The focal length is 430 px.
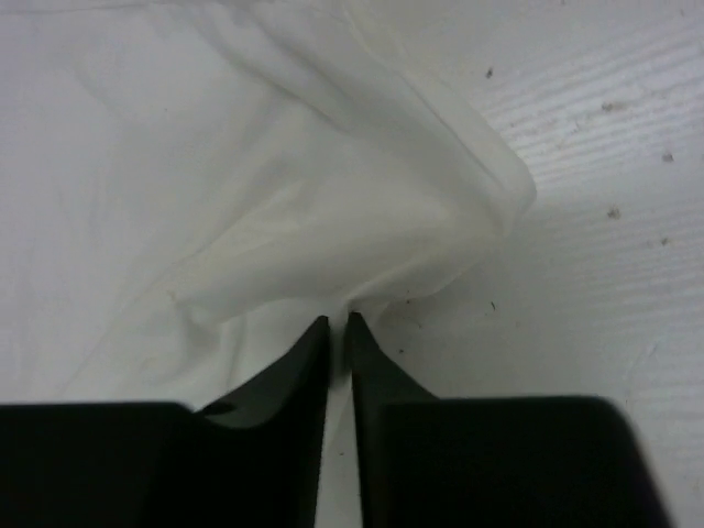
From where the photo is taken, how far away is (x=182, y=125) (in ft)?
0.564

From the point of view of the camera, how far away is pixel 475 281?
5.48 inches

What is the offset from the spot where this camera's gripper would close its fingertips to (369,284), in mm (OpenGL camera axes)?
(10, 14, -1)

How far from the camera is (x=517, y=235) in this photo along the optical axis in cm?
13.3

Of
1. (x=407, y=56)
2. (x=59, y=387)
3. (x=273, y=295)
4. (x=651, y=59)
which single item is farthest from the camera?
(x=59, y=387)

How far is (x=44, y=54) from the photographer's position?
0.635 feet

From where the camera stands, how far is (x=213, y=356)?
0.587ft

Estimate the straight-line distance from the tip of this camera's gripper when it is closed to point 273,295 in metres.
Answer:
0.031

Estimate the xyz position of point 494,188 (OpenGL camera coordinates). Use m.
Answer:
(0.043, 0.024, -0.132)

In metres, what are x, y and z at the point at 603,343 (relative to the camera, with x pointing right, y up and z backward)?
(0.075, -0.023, -0.128)

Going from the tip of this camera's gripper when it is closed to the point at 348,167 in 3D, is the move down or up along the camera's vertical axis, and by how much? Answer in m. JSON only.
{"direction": "up", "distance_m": 0.054}

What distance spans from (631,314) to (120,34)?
21.5 centimetres

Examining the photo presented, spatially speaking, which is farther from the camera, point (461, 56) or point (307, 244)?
point (307, 244)

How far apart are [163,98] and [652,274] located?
184 mm

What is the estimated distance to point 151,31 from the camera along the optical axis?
171mm

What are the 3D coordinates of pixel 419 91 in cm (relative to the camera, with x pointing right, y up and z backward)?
(2.1, 5.5, -13.6)

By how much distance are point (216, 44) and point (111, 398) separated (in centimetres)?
16.4

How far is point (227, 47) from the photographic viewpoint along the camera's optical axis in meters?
0.160

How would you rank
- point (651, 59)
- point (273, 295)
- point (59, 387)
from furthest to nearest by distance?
point (59, 387) > point (273, 295) > point (651, 59)

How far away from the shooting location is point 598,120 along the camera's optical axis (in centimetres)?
12.1

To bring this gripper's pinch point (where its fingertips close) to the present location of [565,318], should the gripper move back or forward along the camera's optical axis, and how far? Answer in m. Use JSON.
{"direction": "back", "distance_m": 0.018}

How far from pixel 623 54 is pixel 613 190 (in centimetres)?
3.7

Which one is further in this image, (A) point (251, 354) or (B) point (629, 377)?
(A) point (251, 354)

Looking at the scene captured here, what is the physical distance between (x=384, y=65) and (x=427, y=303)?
79 mm

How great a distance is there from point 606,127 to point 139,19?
0.177 m

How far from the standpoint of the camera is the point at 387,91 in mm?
138

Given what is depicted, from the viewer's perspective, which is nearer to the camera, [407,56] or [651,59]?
[651,59]
